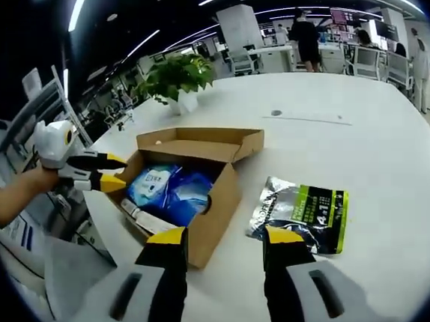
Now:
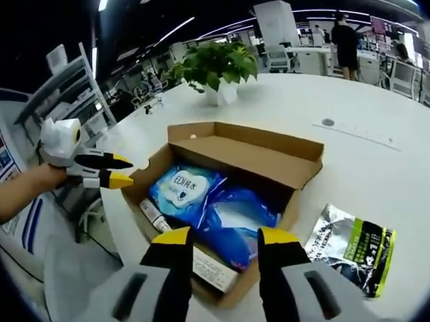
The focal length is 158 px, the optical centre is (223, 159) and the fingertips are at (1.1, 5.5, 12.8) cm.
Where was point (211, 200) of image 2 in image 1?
[173, 186]
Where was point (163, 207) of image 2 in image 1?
[138, 201]
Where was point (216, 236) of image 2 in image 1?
[175, 210]
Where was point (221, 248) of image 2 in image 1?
[178, 218]
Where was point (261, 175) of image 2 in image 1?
[205, 158]
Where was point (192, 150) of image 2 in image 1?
[156, 150]
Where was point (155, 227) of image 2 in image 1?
[133, 217]
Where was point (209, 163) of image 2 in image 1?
[169, 159]
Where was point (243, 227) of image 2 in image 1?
[195, 198]
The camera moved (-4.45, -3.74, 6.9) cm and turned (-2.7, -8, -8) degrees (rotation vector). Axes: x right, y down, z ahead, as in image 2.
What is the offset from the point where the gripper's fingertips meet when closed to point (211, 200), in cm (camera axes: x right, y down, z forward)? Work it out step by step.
Match in image 1: (173, 186)
Lens distortion: small
Without the rotation = (173, 186) rotated by (2.7, 8, 8) degrees = (194, 172)
Disparity in y = 172 − 200 = -28 px
Pixels from centre = 172 − 159 = 13 px
Depth = (focal length × move down − pixels from centre × move ahead) ÷ disparity = (158 × (-3.74) − 13 × 6.9) ÷ (-28) = (-590.92 − 89.7) ÷ (-28) = -680.62 ÷ (-28) = 24.3 cm
Right of the camera = (x − centre x) × depth ÷ focal length = (211 − 223) × 24.3 ÷ 158 = -1.8 cm
Down from the camera = (y − centre y) × depth ÷ focal length = (200 − 159) × 24.3 ÷ 158 = 6.3 cm
From the fingertips = (right, down, depth) − fingertips = (-1.8, 6.3, 24.3) − (1.1, 5.5, 12.8) = (-2.9, 0.8, 11.5) cm
Is that point where the fingertips would close? no
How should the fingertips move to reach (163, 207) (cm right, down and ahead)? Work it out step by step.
Match in image 1: (138, 201)
Lens distortion: significant, but it mostly cancels in the depth
Without the rotation = (138, 201) rotated by (2.7, 8, 8) degrees = (161, 181)
Disparity in y = 181 − 207 = -26 px
Pixels from centre = 181 − 159 = 22 px
Depth = (focal length × move down − pixels from centre × move ahead) ÷ disparity = (158 × (-3.74) − 22 × 6.9) ÷ (-26) = (-590.92 − 151.8) ÷ (-26) = -742.72 ÷ (-26) = 28.6 cm
Right of the camera ≈ -11.9 cm
Down from the camera ≈ 9.4 cm
From the fingertips = (right, down, depth) − fingertips = (-11.9, 9.4, 28.6) − (1.1, 5.5, 12.8) = (-13.0, 3.9, 15.8) cm
Is that point where the fingertips would close? no
